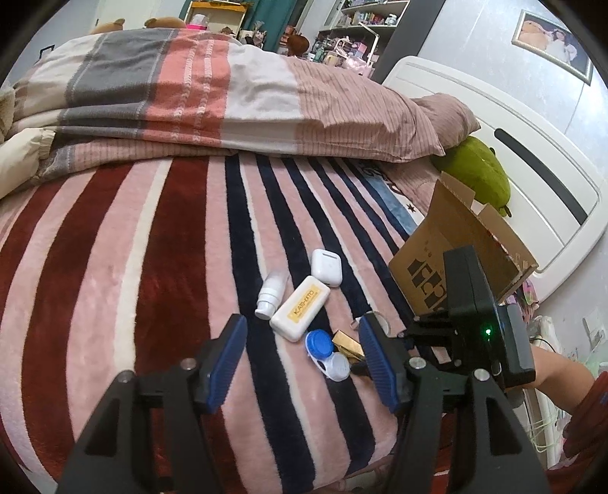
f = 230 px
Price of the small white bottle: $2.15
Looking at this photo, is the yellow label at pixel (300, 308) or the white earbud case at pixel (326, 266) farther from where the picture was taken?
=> The white earbud case lies farther out.
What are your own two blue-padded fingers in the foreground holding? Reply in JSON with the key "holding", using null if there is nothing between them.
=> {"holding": null}
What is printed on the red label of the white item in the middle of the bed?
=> The label is yellow, not red.
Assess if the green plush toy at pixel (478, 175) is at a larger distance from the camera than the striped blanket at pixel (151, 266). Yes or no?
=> yes
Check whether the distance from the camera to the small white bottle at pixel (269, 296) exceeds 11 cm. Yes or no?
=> yes
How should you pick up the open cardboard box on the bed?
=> Grip it gently by a side wall so that the cardboard isn't crushed.
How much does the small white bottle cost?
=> The small white bottle costs $2.15.
